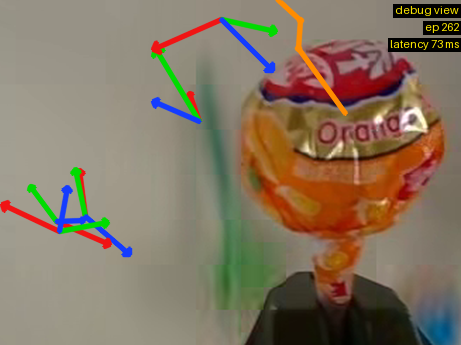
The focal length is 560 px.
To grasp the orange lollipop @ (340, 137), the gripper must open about 29 mm.
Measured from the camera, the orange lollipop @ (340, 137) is 77 mm away.
